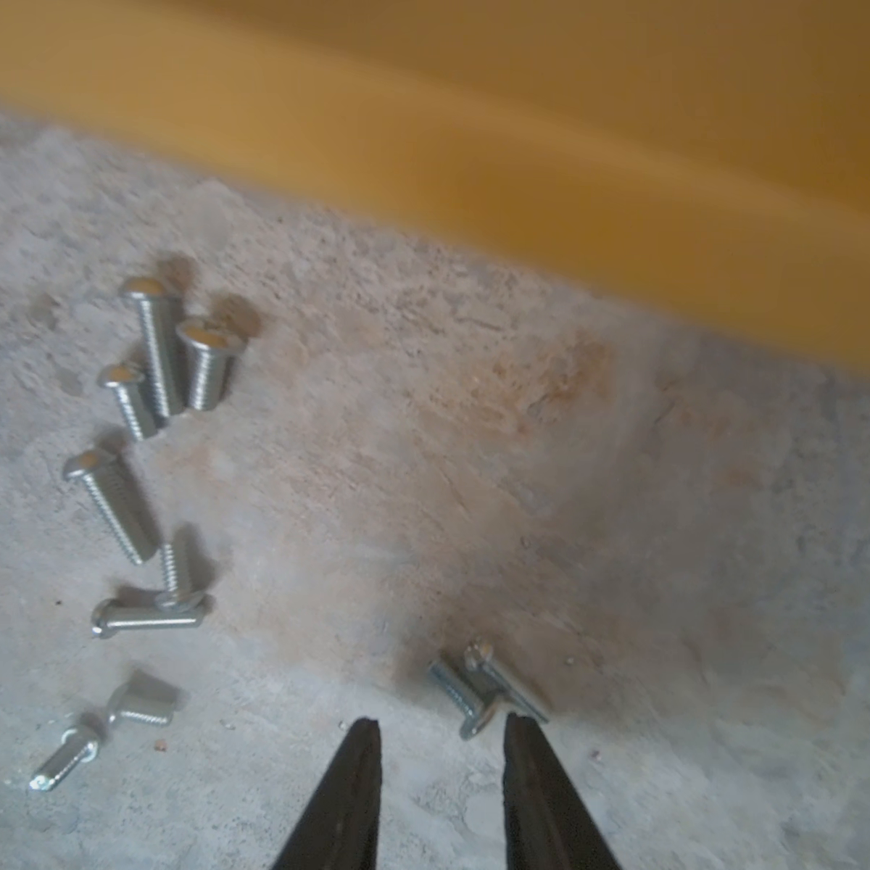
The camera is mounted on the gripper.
From the fingertips, how far forward (along the gripper axis) is the cross-headed screw at x=122, y=375? No need to be exact.
0.03 metres
Where does the cross-headed screw at x=122, y=375 sit laterally compared with the fingertips? No need to be exact.
0.06 metres left
